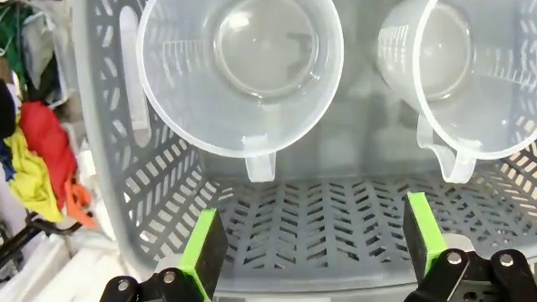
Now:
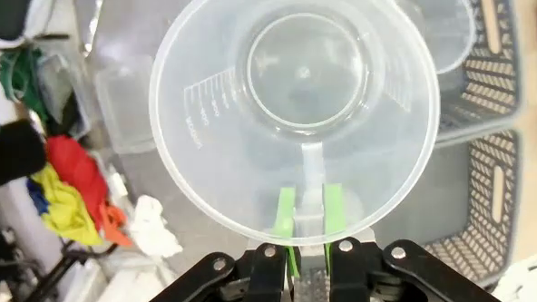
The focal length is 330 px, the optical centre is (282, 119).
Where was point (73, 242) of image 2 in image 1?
[36, 214]
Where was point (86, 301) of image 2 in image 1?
[43, 275]
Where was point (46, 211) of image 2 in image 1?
[13, 178]
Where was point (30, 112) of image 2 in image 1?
[12, 72]
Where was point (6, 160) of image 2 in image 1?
out of view
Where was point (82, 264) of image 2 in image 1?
[47, 235]
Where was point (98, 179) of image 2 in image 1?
[68, 153]
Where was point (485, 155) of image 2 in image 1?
hidden
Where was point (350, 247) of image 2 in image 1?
on the gripper
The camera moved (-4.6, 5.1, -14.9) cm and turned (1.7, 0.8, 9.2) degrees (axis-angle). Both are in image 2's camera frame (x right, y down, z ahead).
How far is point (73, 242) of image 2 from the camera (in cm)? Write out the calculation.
In image 1: (36, 214)
Lens distortion: too large to triangulate
Estimated depth: about 142.7 cm
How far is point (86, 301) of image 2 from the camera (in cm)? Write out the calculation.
In image 1: (43, 275)
Lens distortion: too large to triangulate
Estimated depth: about 127.3 cm
